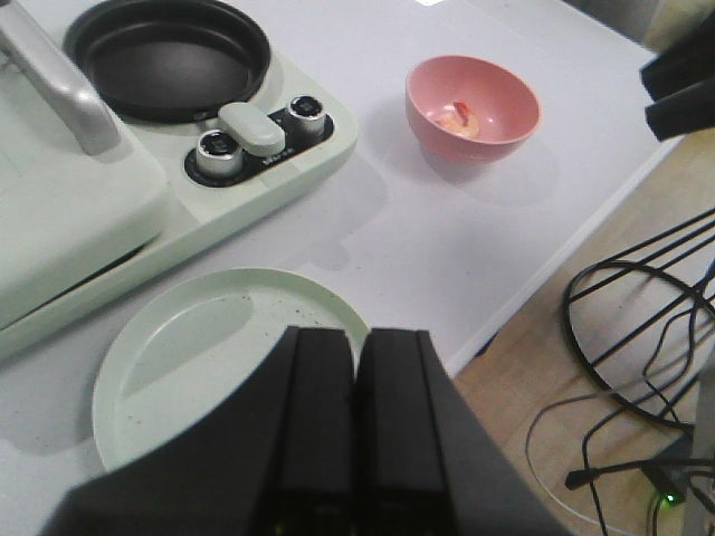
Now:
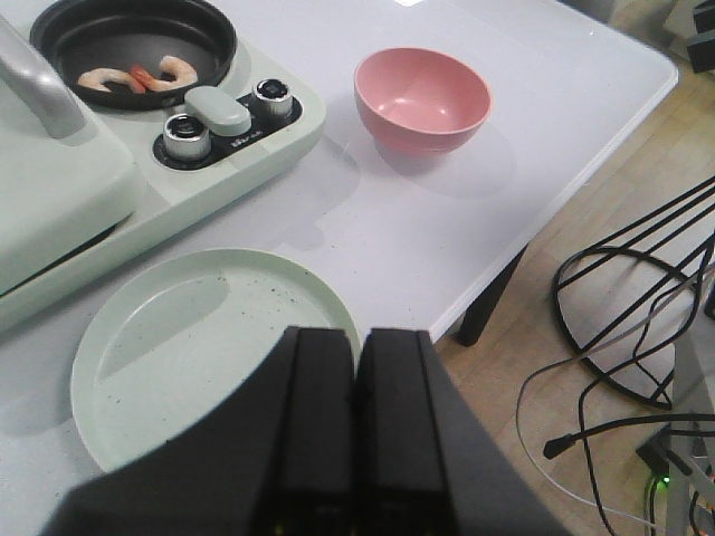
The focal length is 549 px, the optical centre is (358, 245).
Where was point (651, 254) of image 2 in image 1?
[665, 270]
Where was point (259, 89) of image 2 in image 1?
[293, 106]
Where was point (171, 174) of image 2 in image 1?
[201, 191]
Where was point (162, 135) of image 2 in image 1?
[194, 151]
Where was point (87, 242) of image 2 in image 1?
[117, 260]
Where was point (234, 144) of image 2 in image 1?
[265, 162]
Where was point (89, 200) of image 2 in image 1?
[122, 220]
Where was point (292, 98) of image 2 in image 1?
[325, 116]
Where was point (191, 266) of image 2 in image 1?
[217, 284]
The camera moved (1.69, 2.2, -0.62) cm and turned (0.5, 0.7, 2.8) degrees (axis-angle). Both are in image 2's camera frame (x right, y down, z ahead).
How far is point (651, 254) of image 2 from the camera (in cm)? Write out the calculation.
In image 1: (665, 270)
Lens distortion: small
Without the rotation = (665, 270) rotated by (-0.5, -0.7, -2.8) degrees = (657, 260)
Parallax in x = 657 − 651 = 6 px, too small to triangulate
Estimated depth ≈ 183.8 cm
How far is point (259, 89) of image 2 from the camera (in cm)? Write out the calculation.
In image 1: (293, 106)
Lens distortion: small
Without the rotation = (293, 106) rotated by (-0.5, -0.7, -2.8) degrees = (280, 114)
Parallax in y = 114 − 89 = 25 px
Pixels from centre = 114 − 245 = -131 px
Depth = (focal length × move down − pixels from centre × move ahead) / parallax = (549 × 2.2 − (-131) × (-0.62)) / 25 = (1207.8 − 81.22) / 25 = 1126.58 / 25 = 45.1 cm
